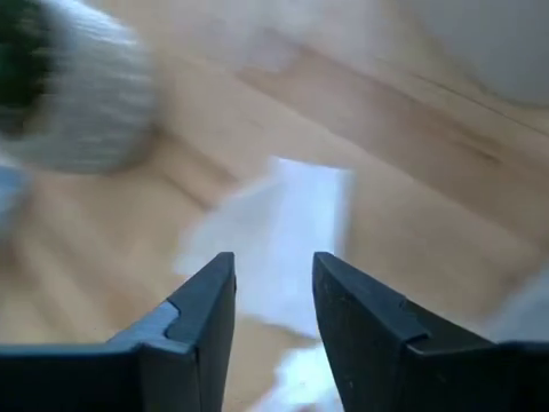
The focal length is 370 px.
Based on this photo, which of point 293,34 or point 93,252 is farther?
point 93,252

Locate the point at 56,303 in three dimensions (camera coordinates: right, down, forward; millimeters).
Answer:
(-157, 70, 253)

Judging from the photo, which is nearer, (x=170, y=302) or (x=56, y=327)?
(x=170, y=302)

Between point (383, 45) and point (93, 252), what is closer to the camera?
point (383, 45)

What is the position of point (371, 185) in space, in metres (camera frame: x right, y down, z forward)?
(0.043, -0.009, 0.173)

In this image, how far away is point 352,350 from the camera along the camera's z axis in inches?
3.09

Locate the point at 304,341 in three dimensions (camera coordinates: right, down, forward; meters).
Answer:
(0.014, 0.066, 0.182)

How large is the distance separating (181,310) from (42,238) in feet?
0.81

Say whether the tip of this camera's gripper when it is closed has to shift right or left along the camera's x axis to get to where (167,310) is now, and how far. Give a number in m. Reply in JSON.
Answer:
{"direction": "left", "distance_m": 0.021}

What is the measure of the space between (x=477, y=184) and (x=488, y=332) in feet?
0.19

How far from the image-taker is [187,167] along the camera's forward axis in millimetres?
212

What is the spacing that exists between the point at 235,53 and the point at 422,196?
0.400 ft

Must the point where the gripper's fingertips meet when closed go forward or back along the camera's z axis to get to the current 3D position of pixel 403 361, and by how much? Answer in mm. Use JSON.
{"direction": "back", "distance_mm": 49}

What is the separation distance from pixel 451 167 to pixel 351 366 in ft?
0.36

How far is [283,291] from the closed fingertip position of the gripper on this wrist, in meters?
0.08

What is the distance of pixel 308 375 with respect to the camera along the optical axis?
179mm

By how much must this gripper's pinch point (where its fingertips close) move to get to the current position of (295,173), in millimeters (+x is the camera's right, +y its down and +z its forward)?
(9, -35, 77)

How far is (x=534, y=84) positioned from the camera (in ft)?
0.49

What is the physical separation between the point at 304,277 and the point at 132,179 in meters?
0.12

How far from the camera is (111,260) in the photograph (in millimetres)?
233

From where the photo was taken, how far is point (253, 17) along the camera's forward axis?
197 mm

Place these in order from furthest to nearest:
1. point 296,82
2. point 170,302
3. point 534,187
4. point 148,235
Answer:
point 148,235, point 296,82, point 534,187, point 170,302

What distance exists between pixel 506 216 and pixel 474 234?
13 millimetres

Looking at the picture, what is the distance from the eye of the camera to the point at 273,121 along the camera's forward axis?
0.628 feet

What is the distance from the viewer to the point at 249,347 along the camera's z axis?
194mm

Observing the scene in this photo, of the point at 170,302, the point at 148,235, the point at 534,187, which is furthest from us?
the point at 148,235

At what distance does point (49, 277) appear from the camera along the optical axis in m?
0.26
